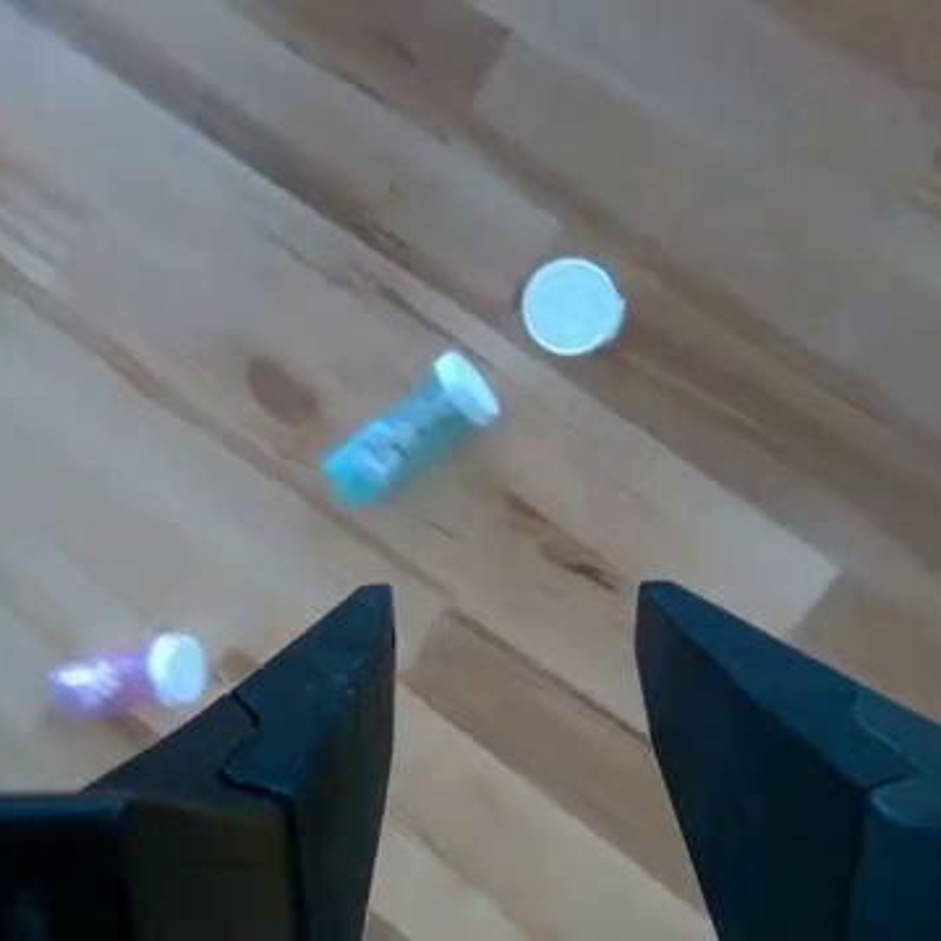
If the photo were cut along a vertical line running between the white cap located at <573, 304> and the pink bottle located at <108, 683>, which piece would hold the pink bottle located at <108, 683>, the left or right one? Left.
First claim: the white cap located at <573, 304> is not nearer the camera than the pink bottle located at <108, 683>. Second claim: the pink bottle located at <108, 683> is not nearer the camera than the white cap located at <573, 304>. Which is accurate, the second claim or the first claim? The second claim.
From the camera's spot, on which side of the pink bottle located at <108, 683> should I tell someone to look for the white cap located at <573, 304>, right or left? Right.
